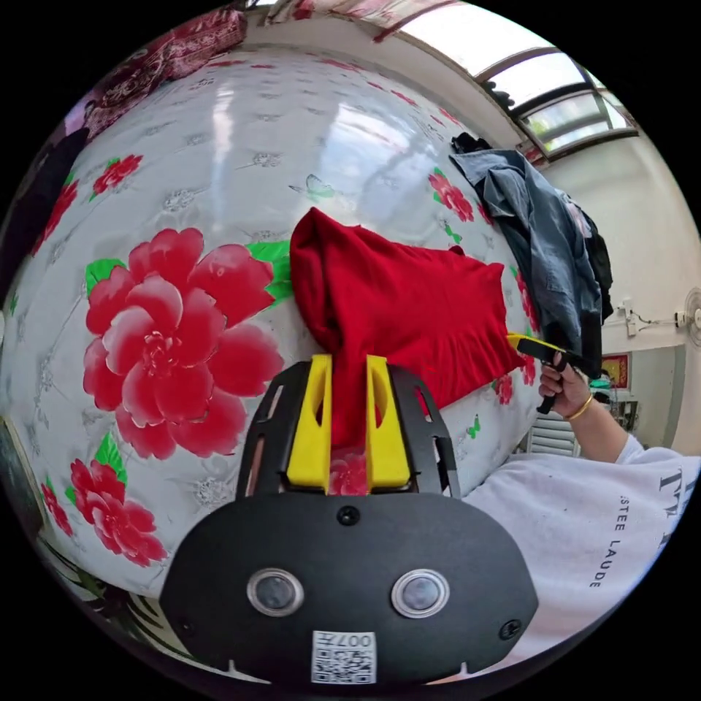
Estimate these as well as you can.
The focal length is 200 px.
Input: please estimate depth for the point at (260, 203)
Reply in plain English.
Output: About 16.9 cm from the camera.
Input: For this image, determine the depth of the point at (210, 409). Reply in plain English.
Output: The point at (210, 409) sits about 14.0 cm away.
Input: Is the camera closer to the point at (515, 374) than to the point at (399, 239)?
Output: no
Input: Quick check: how far is the point at (516, 268) from the point at (515, 374)? Reply in plain English.
Output: 33.0 cm
Input: Report the point-to-point distance between the point at (260, 203) and the point at (341, 200). Reply in plain English.
Output: About 10.1 cm apart.
Input: Of the point at (250, 218) and the point at (516, 268), which is a longer way from the camera? Reply in plain English.
Output: That's the point at (516, 268).
Input: Need depth of the point at (341, 200) from the camera. Reply in plain English.
Output: Somewhere near 21.5 cm.
